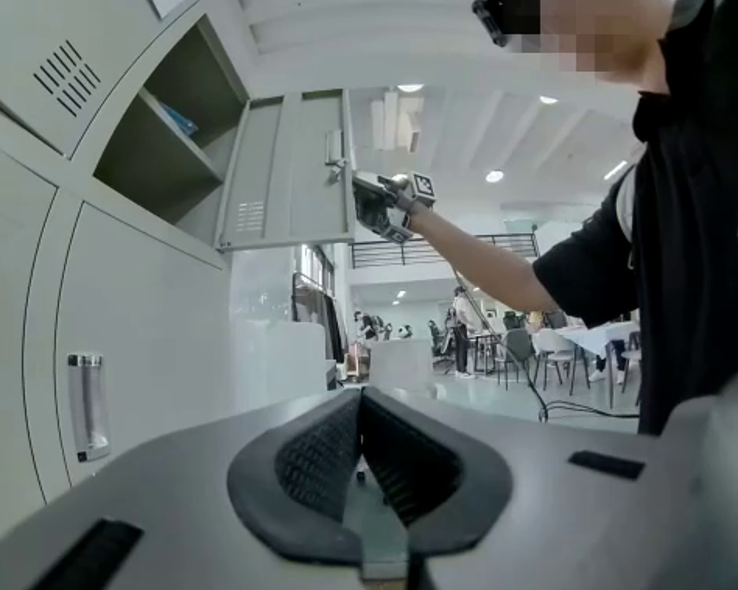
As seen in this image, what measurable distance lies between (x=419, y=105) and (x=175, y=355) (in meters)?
5.000

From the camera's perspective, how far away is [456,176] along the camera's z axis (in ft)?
17.886

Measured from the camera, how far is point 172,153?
12.85 inches

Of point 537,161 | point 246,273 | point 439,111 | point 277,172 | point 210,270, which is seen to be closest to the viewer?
point 210,270

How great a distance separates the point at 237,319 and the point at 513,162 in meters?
6.812

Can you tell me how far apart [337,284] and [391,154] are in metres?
3.235

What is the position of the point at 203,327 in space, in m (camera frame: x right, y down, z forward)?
(-0.269, 0.057, 0.334)

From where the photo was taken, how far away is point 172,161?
0.345m

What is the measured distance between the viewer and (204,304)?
0.341m

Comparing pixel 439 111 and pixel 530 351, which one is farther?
pixel 439 111

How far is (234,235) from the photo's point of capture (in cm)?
38.7

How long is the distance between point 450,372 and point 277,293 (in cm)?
441.1

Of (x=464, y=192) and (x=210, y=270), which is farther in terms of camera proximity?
(x=464, y=192)

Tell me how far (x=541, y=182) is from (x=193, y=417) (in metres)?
7.813

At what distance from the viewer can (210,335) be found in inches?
13.86

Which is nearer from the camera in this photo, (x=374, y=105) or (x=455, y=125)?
(x=374, y=105)

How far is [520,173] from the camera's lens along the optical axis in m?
5.201

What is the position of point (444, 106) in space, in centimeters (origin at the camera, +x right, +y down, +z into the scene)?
(145.9, -352.7, 356.4)

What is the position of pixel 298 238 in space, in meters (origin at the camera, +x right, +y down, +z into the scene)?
(-0.121, -0.095, 0.382)

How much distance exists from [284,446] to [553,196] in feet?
26.697

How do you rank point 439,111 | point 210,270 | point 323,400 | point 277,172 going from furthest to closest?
point 439,111 → point 277,172 → point 210,270 → point 323,400

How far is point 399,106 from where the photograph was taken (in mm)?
3568

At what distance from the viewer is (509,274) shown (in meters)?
0.421
